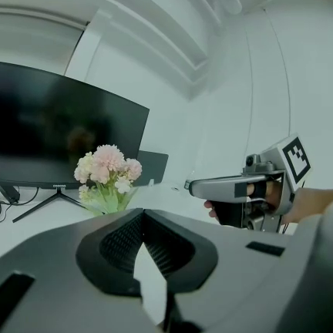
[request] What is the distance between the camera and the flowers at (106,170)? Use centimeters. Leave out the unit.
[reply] 19.5
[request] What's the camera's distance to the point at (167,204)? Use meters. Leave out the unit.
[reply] 0.673
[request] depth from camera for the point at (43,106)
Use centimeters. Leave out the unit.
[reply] 18.1
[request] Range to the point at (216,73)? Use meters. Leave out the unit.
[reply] 0.908
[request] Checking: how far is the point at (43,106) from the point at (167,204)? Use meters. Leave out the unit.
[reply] 0.707
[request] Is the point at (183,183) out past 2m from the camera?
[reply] no
